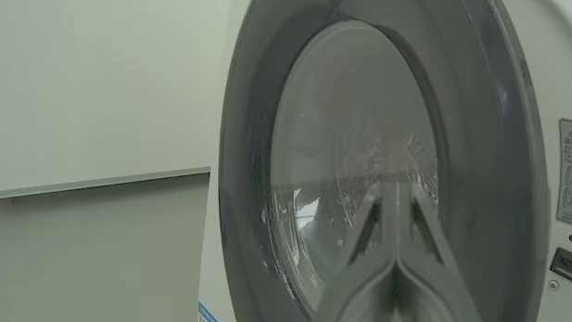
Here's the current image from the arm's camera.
Input: Depth reading at the spot at pixel x=25, y=292?
1) 6446mm
2) 977mm
3) 1833mm
4) 3437mm
Output: 2
Input: Estimate depth: the spot at pixel x=160, y=293.
1) 1004mm
2) 1707mm
Output: 1
Input: what is distance of the spot at pixel x=185, y=95 to the camera
1) 350mm
2) 182mm
3) 672mm
4) 1290mm
Output: 4
Input: Which has the larger depth value, the spot at pixel x=11, y=281 or the spot at pixel x=41, y=117?
1) the spot at pixel x=41, y=117
2) the spot at pixel x=11, y=281
Output: 1
Input: I'd like the distance from the camera to the spot at pixel x=171, y=305.
1) 968mm
2) 474mm
Output: 1
Input: Please estimate how far the spot at pixel x=25, y=292 lies from the spot at pixel x=185, y=95.
1) 586mm
2) 145mm
3) 1180mm
4) 291mm
Output: 1
